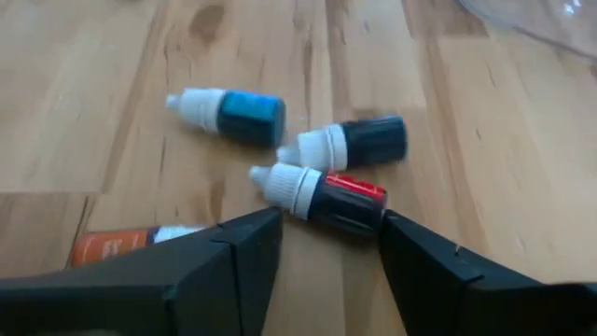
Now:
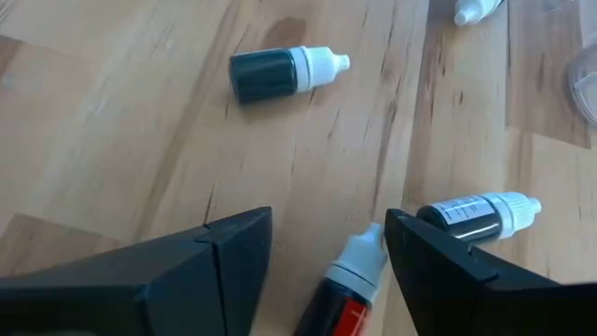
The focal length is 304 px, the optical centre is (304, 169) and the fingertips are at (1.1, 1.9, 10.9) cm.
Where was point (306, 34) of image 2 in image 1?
[225, 14]
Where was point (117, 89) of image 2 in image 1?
[72, 84]
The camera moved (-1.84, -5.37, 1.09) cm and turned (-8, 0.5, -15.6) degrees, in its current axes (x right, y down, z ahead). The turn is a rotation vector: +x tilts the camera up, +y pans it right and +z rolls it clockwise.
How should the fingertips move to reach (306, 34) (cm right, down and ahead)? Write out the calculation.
Same point in image 1: (225, 14)
Lens distortion: small
Without the rotation = (225, 14) rotated by (8, -0.5, 15.6) degrees = (270, -62)
Parallax in y = -62 - 34 = -96 px
Pixels from centre = -62 - 169 = -231 px
Depth = (focal length · move down - pixels from centre · move ahead) / parallax = (304 · (-5.37) - (-231) · 1.09) / (-96) = (-1632.48 - (-251.79)) / (-96) = -1380.69 / (-96) = 14.4 cm
Right of the camera = (x - centre x) · depth / focal length = (306 - 304) · 14.4 / 304 = 0.1 cm
Down from the camera = (y - centre y) · depth / focal length = (34 - 169) · 14.4 / 304 = -6.4 cm
From the fingertips = (right, down, depth) - fingertips = (0.1, -6.4, 14.4) - (1.1, 1.9, 10.9) = (-1.0, -8.3, 3.5) cm
If I closed now, would that point be between the fingertips? no
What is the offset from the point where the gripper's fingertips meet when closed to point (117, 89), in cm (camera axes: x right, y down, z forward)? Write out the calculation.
Same point in image 1: (72, 84)
Lens distortion: small
Without the rotation = (72, 84) rotated by (8, -0.5, 15.6) degrees = (92, -30)
Parallax in y = -30 - 89 = -119 px
Pixels from centre = -30 - 169 = -199 px
Depth = (focal length · move down - pixels from centre · move ahead) / parallax = (304 · (-5.37) - (-199) · 1.09) / (-119) = (-1632.48 - (-216.91)) / (-119) = -1415.57 / (-119) = 11.9 cm
Right of the camera = (x - centre x) · depth / focal length = (117 - 304) · 11.9 / 304 = -7.3 cm
Down from the camera = (y - centre y) · depth / focal length = (89 - 169) · 11.9 / 304 = -3.1 cm
From the fingertips = (right, down, depth) - fingertips = (-7.3, -3.1, 11.9) - (1.1, 1.9, 10.9) = (-8.4, -5.0, 1.0) cm
If I closed now, would that point be between the fingertips? no
